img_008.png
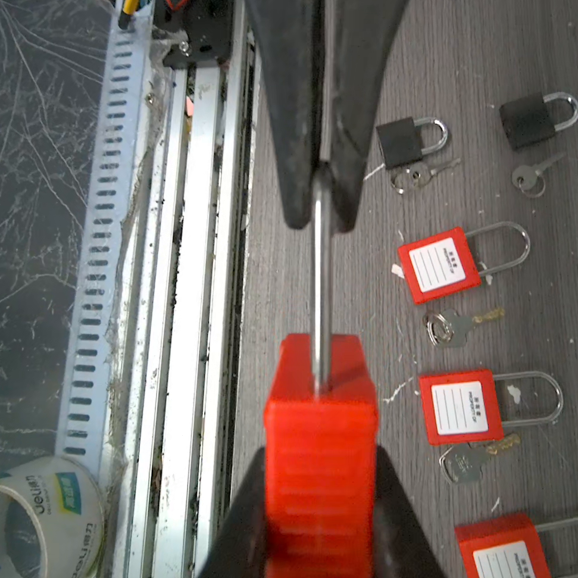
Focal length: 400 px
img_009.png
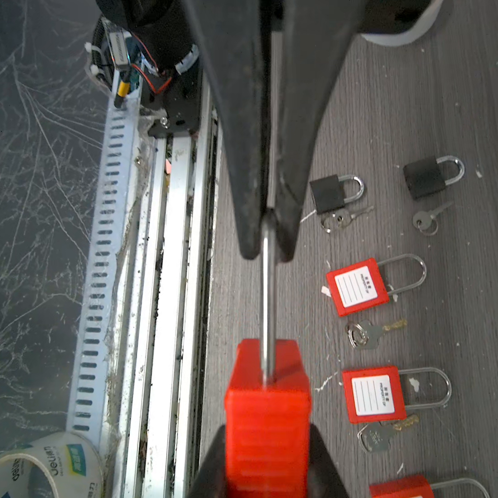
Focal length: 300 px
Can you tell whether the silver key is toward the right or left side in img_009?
right
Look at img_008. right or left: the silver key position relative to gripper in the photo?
right
